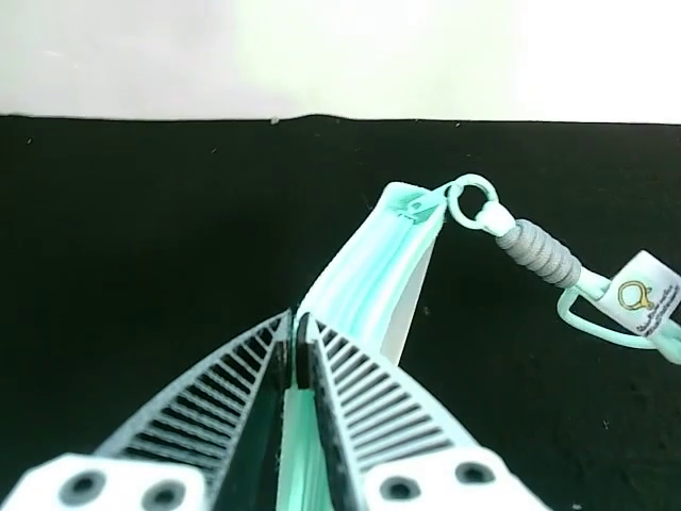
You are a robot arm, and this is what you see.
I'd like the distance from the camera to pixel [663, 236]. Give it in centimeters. 36 cm
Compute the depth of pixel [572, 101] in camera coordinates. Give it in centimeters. 43 cm
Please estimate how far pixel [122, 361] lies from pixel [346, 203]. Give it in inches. 8 in
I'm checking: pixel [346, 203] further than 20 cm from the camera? Yes
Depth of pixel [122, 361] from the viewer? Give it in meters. 0.35 m
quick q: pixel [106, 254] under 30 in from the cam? Yes
